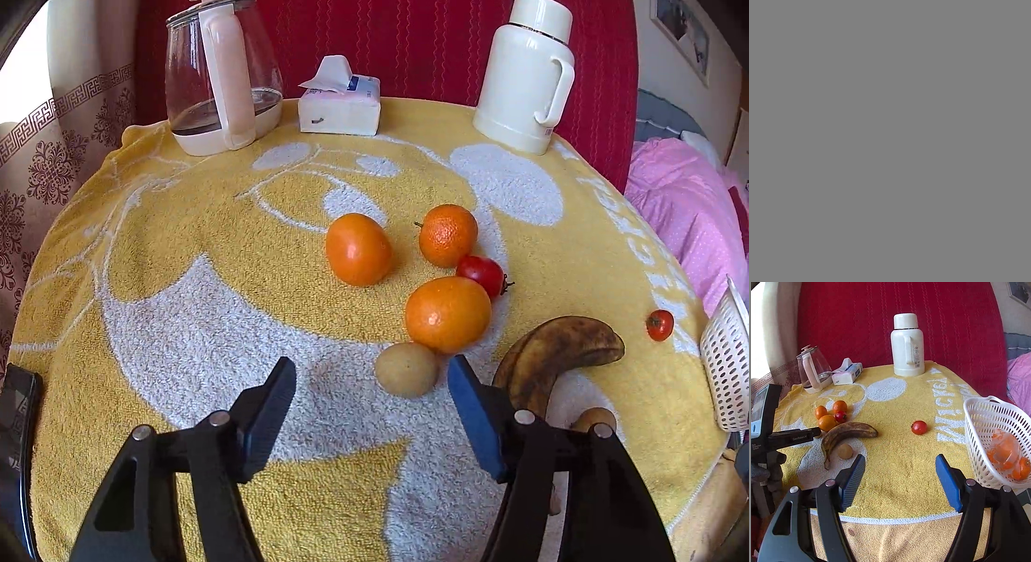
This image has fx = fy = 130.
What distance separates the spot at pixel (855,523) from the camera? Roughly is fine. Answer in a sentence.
It's 13 cm away.
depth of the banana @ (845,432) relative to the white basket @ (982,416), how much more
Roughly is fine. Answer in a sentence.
It's 5 cm farther away.
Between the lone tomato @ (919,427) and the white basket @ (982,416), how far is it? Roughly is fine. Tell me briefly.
~12 cm
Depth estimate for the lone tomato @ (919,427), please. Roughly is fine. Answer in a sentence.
It's about 23 cm away.
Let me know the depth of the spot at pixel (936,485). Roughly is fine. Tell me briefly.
Looks like 16 cm.
